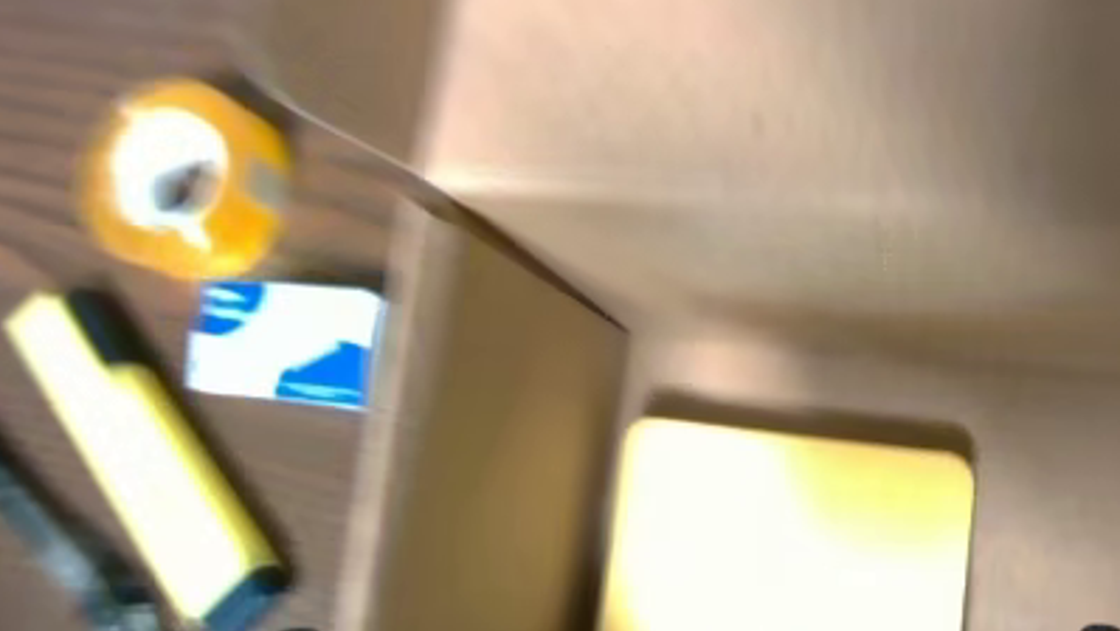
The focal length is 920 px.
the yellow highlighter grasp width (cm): 2.9
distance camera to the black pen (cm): 25.6
